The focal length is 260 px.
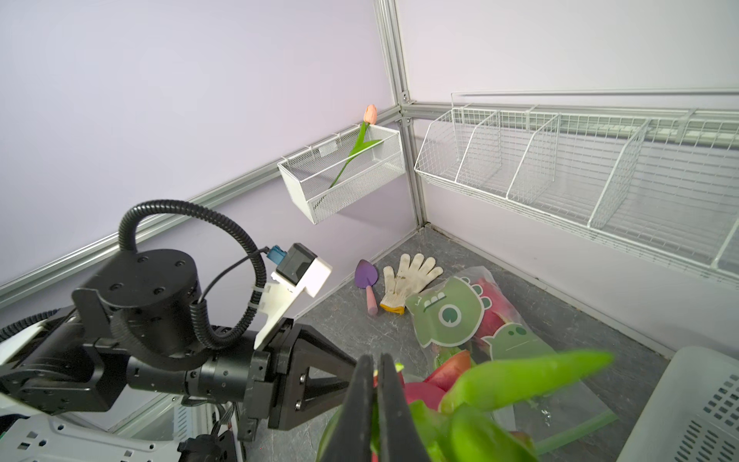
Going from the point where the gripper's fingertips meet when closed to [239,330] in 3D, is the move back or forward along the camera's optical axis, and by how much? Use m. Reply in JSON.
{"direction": "forward", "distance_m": 0.136}

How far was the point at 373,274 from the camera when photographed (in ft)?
2.599

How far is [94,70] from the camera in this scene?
1.399 ft

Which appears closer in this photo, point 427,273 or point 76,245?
point 76,245

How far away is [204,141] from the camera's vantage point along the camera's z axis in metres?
0.538

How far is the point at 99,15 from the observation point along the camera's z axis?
41.1 cm

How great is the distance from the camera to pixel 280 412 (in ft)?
0.687

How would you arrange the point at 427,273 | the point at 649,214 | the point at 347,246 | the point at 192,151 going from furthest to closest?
the point at 347,246 > the point at 427,273 > the point at 192,151 > the point at 649,214

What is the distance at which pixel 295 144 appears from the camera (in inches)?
25.22

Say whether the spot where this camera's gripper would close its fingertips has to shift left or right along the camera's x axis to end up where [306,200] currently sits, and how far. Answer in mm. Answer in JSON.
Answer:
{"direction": "left", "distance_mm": 137}

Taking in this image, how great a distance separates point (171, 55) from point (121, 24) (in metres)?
0.068

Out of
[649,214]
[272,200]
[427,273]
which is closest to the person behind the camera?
[649,214]

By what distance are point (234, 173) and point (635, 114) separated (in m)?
0.722

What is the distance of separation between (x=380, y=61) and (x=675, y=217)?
2.192 ft

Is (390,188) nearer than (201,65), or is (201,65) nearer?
(201,65)

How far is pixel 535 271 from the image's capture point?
0.653 meters

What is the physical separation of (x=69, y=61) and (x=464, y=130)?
742 millimetres

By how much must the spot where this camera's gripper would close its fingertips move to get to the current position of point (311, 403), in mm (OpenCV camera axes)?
(-54, 99, 136)

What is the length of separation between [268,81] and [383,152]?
0.294m

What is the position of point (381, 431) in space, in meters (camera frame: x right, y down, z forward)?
(0.002, 0.049, 0.065)

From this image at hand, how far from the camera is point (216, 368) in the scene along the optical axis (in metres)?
0.218

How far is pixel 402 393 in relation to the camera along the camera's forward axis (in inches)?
2.91

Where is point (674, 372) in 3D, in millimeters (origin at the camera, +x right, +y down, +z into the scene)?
(424, 194, 362)

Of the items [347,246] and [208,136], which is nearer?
[208,136]

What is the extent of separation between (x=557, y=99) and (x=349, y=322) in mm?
633

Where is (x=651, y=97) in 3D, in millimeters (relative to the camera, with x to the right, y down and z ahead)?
(389, -164, 357)

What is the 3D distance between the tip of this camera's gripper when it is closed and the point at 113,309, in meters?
0.197
